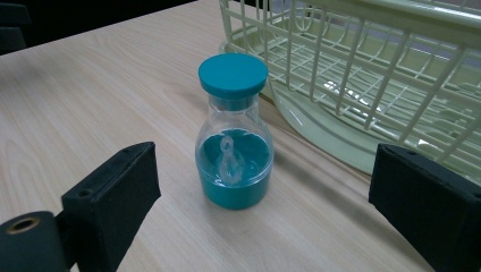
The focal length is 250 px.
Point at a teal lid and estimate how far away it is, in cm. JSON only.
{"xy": [233, 73], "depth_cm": 14.9}
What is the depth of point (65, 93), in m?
0.337
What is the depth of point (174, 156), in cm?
25.8
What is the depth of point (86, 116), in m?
0.304
